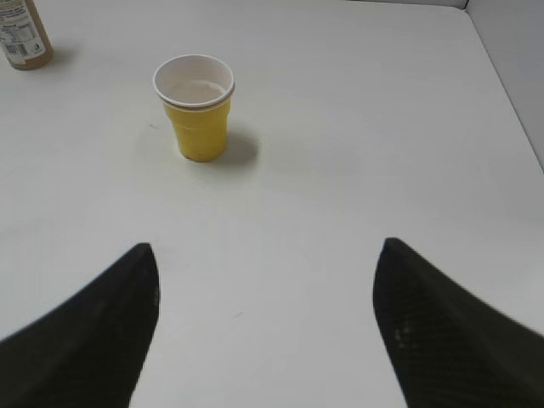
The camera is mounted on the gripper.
gripper to the paper cup located at <196, 105>: go left or go right?
left

Along the approach direction, how far is the paper cup located at <196, 105> past the fingertips? Report lengths in millimeters.
237

